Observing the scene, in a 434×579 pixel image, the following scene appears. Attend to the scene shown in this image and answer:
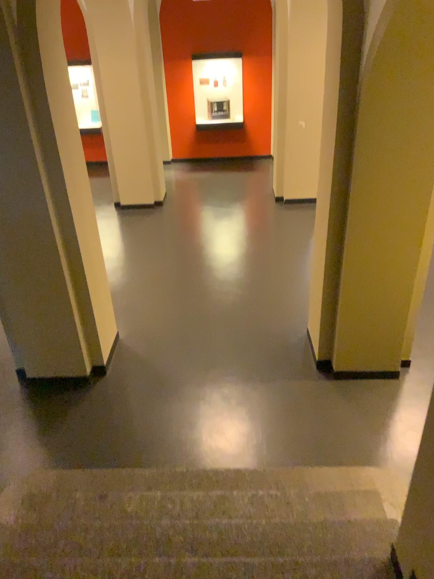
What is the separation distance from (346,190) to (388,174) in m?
0.35

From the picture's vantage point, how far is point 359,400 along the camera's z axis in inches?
156

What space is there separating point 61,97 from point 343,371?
10.0ft

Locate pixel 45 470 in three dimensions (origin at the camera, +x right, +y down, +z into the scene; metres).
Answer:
(-1.24, 1.36, 3.50)

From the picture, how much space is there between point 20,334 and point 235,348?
1.94m

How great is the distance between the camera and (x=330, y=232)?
12.1ft

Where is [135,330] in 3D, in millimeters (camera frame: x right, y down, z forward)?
(-832, 486, 4996)

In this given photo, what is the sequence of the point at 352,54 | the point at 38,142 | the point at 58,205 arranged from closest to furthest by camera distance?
the point at 352,54 → the point at 38,142 → the point at 58,205

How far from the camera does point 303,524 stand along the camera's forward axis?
8.61 ft

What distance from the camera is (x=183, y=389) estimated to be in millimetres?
4199

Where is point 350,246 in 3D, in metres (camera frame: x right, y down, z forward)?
(0.98, -0.27, 3.51)

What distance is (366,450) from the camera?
353 centimetres

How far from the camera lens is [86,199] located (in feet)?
12.9

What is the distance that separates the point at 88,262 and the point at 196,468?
1.84m

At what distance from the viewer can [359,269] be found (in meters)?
3.60

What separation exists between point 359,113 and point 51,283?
252 cm

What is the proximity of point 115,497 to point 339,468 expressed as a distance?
5.01ft

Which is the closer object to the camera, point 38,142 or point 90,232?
point 38,142

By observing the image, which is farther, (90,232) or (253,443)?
(90,232)

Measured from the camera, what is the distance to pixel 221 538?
99.5 inches

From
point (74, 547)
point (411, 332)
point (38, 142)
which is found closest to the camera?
point (74, 547)

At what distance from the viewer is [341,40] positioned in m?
3.02

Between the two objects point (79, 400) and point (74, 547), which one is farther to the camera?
point (79, 400)
